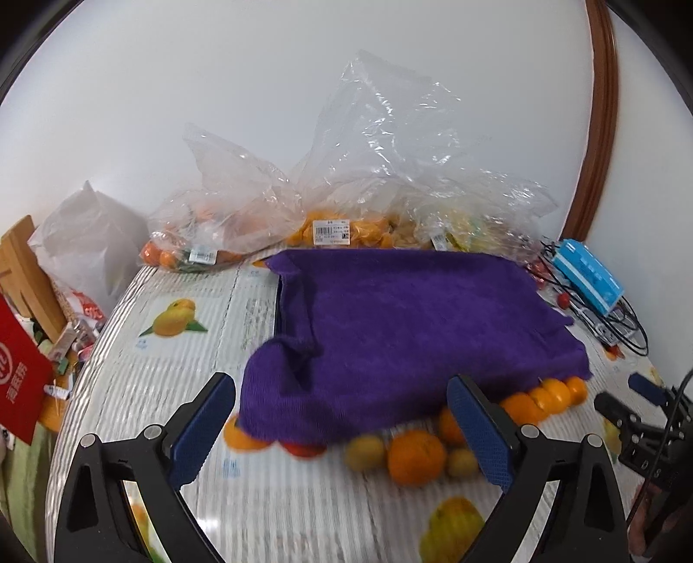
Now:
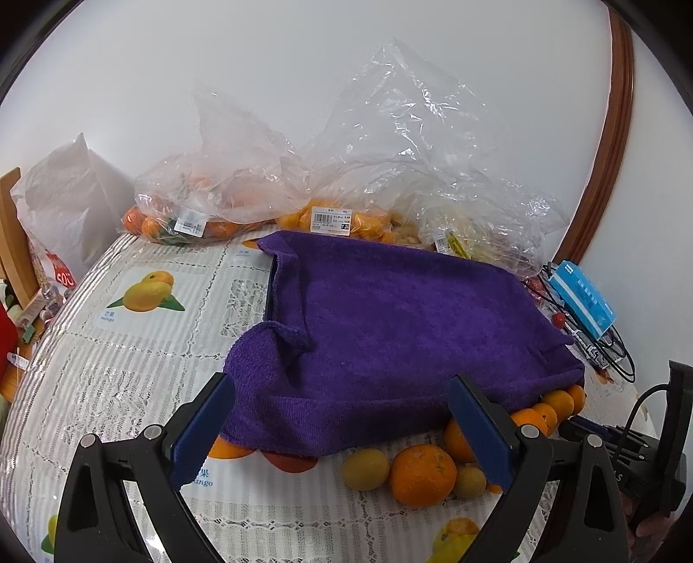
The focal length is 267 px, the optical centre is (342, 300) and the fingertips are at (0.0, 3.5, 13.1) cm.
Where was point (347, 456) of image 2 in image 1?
[349, 443]
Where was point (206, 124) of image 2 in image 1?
[202, 161]
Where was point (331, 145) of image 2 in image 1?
[316, 167]
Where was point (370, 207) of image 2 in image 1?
[366, 215]
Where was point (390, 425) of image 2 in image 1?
[391, 414]
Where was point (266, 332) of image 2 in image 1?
[275, 344]
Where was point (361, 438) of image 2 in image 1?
[365, 427]
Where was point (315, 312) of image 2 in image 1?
[321, 319]
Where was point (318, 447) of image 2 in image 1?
[327, 437]
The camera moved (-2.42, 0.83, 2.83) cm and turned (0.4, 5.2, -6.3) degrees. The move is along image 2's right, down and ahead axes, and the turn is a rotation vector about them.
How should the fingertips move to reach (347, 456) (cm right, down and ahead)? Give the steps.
Match in image 1: (349, 443)
Lens distortion: large, but it mostly cancels out here
With the camera's turn undone = (349, 443) rotated by (-0.4, -5.2, 6.3) degrees = (309, 445)
Shift in x = 309 - 347 = -38 px
Pixels from centre = 309 - 342 = -33 px
Depth = (focal length * move right - pixels from centre * move ahead) / shift = (267 * (-2.42) - (-33) * 2.83) / (-38) = (-646.14 - (-93.39)) / (-38) = -552.75 / (-38) = 14.5 cm
Right of the camera ~ 0.3 cm
Down from the camera ~ 9.6 cm
From the fingertips = (right, down, depth) - fingertips = (0.3, 9.6, 14.5) - (0.0, 3.5, 13.1) = (0.3, 6.1, 1.4) cm
Between the fingers? no
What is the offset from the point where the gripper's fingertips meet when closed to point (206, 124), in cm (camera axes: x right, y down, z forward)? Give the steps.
Match in image 1: (202, 161)
Lens distortion: too large to triangulate
Depth ~ 19.9 cm
Right of the camera ~ -13.6 cm
Down from the camera ~ -17.8 cm
From the fingertips = (right, down, depth) - fingertips = (-13.6, -17.8, 19.9) - (0.0, 3.5, 13.1) = (-13.6, -21.3, 6.8) cm
Between the fingers? no
